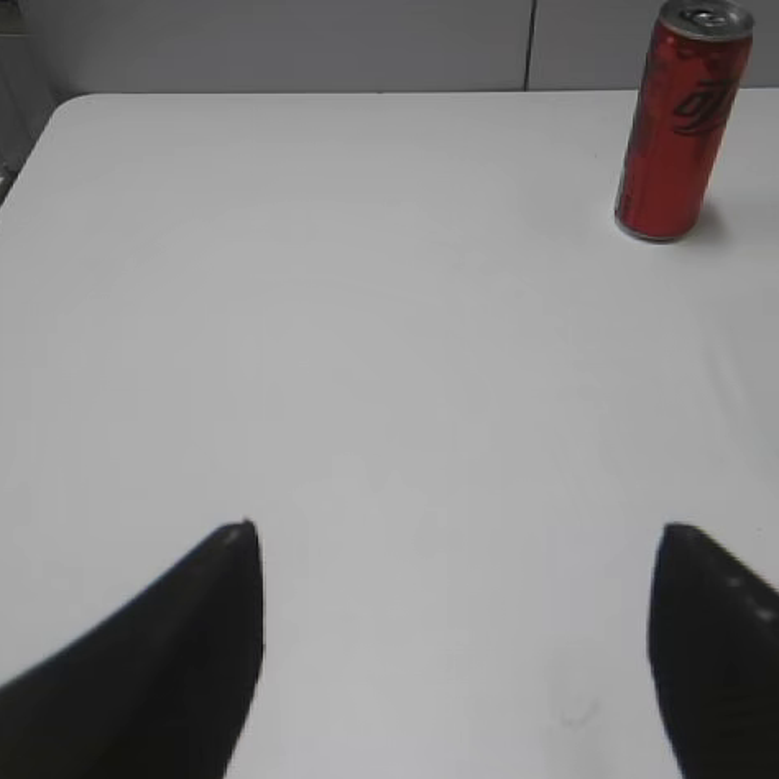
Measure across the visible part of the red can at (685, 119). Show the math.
Actual span ≈ 5.4 cm
Edges: (637, 107), (723, 129)
Span in the image = √((723 - 637)² + (129 - 107)²) = 89 px
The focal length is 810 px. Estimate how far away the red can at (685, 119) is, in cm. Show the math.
Depth = focal length × actual span / span in the image = 810 × 5.4 / 89 = 49.1 cm
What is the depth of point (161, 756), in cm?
8.3
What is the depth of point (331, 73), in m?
0.701
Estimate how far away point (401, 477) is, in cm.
42.5
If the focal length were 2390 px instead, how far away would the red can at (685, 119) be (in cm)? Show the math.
Depth = focal length × actual span / span in the image = 2390 × 5.4 / 89 = 145.0 cm
